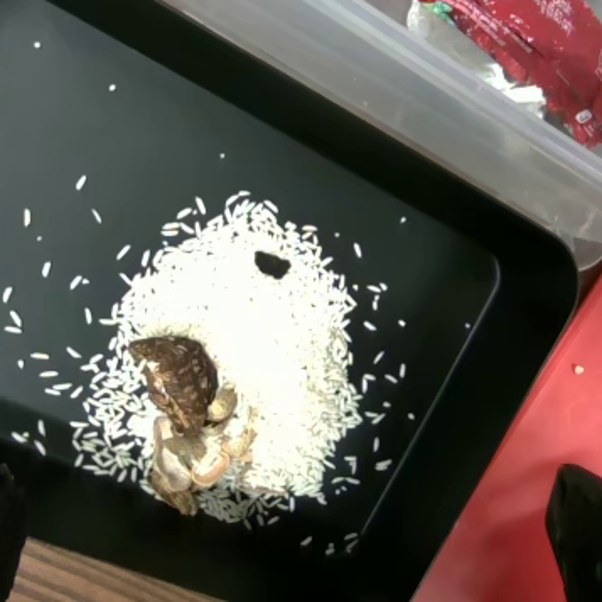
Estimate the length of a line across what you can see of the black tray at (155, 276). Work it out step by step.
Actual size ≈ 19.2 cm
Opposite edges: (67, 545), (231, 45)
Size in the image = √((231 − 67)² + (545 − 45)²) = 526 px
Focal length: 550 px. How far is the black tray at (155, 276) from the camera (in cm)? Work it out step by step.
Distance from the camera = focal length × actual size / size in the image = 550 × 19.2 / 526 = 20.1 cm
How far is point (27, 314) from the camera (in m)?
0.216
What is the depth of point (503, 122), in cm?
13.5
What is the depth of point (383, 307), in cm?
24.3
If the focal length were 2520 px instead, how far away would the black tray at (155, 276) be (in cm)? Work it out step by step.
Distance from the camera = focal length × actual size / size in the image = 2520 × 19.2 / 526 = 92.0 cm
